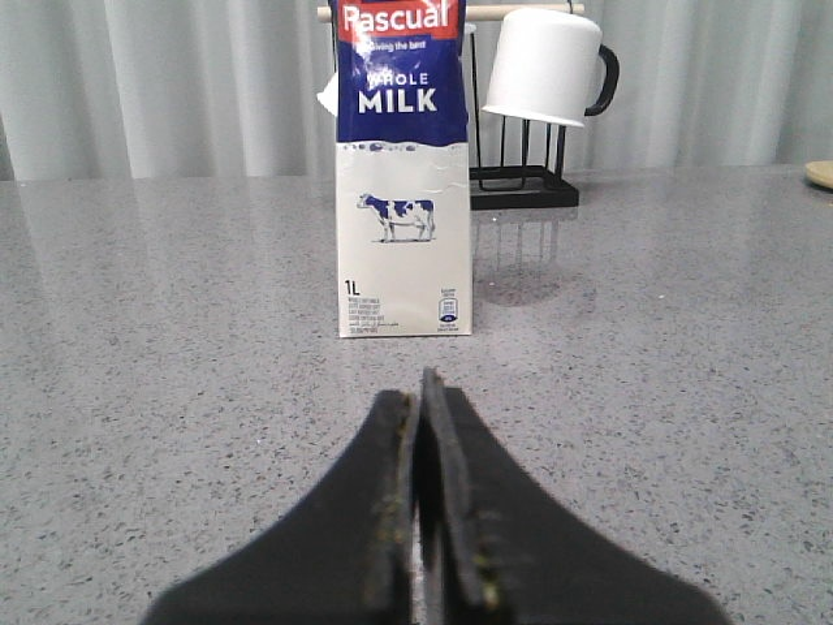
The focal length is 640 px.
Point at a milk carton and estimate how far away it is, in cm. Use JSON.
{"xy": [404, 149], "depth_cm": 30.9}
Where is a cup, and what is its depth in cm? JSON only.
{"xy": [548, 48], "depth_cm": 53.2}
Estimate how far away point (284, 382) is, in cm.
31.6
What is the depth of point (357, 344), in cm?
35.1
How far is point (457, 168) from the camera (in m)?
0.32
